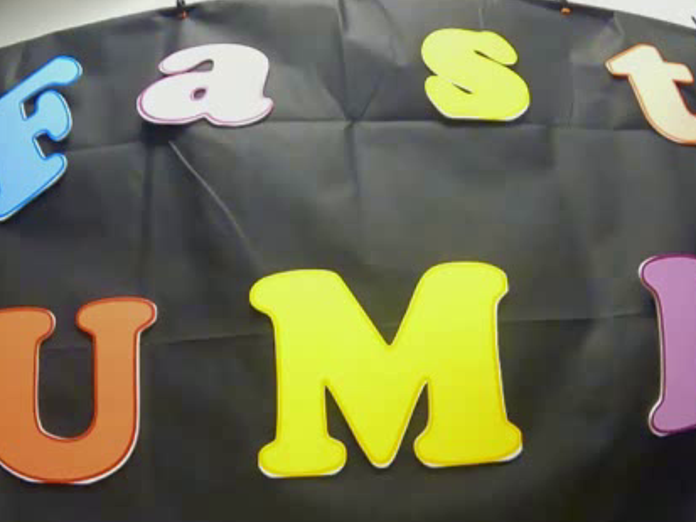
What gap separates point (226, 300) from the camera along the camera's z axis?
699mm

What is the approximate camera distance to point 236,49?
0.880 meters

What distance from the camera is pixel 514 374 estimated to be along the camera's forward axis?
2.197 ft

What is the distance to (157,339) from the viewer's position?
0.679 m

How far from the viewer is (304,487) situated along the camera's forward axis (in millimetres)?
608

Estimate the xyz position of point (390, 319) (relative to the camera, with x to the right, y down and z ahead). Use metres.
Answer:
(0.055, 0.084, 0.691)

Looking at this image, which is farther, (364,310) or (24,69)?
(24,69)

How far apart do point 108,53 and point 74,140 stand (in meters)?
0.232

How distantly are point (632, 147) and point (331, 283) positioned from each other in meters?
0.577

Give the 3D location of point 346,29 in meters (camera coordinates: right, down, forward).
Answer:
(0.004, -0.474, 0.883)

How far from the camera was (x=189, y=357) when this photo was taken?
670 mm

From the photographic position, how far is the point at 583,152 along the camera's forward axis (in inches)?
31.95

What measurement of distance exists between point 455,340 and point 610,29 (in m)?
0.830

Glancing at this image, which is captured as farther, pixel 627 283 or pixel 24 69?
pixel 24 69

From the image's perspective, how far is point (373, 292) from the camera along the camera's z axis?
0.704 metres

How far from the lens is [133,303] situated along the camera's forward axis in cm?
69.9

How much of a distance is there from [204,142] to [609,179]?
0.626m

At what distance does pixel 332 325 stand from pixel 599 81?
0.704 meters

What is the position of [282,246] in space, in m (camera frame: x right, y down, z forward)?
(-0.088, -0.023, 0.728)

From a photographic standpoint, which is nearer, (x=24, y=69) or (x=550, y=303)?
(x=550, y=303)

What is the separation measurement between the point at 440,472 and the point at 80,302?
564mm
